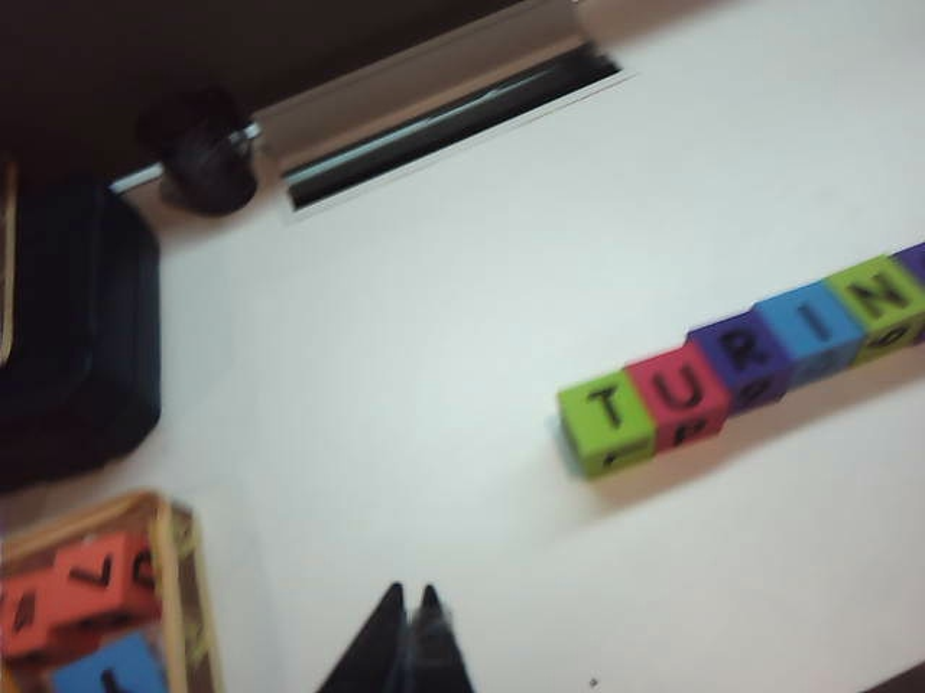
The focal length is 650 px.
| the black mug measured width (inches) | 3.8 |
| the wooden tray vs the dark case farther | dark case |
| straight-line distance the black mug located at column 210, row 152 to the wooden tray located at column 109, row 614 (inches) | 16.6 |
